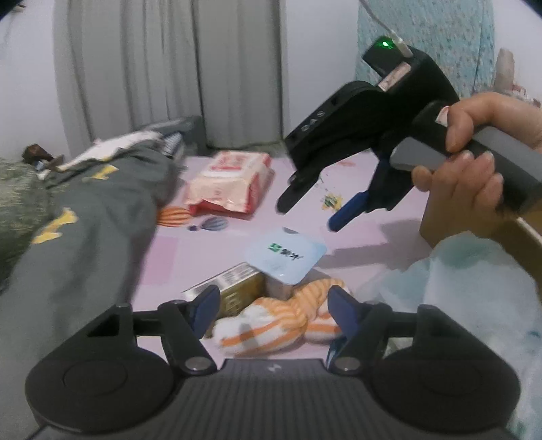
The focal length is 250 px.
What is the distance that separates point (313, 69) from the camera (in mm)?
1707

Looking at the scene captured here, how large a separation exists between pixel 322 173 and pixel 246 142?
190.7 centimetres

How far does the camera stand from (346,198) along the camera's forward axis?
17.17 inches

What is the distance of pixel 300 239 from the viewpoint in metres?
0.248

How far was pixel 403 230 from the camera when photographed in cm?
35.2

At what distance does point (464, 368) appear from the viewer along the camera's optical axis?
0.045m

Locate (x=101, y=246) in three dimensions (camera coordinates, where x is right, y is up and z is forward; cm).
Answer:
(-20.3, -2.1, 25.0)

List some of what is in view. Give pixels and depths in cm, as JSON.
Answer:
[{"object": "green logo", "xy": [275, 247], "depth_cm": 24.0}, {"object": "pink sheet", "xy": [356, 237], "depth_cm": 34.6}, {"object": "gold box", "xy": [234, 289], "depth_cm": 20.8}]

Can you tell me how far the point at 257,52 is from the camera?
5.857 feet

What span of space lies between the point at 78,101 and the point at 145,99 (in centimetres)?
82.3

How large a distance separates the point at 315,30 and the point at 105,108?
2.060 metres

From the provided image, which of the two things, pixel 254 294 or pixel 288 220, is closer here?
pixel 254 294

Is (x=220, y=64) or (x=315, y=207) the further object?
(x=220, y=64)

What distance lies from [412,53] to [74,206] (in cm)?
41.1

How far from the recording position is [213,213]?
16.02 inches

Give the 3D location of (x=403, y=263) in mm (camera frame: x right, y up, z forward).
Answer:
(172, -45, 296)

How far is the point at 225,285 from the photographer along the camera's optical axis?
0.685ft

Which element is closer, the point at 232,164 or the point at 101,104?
the point at 232,164
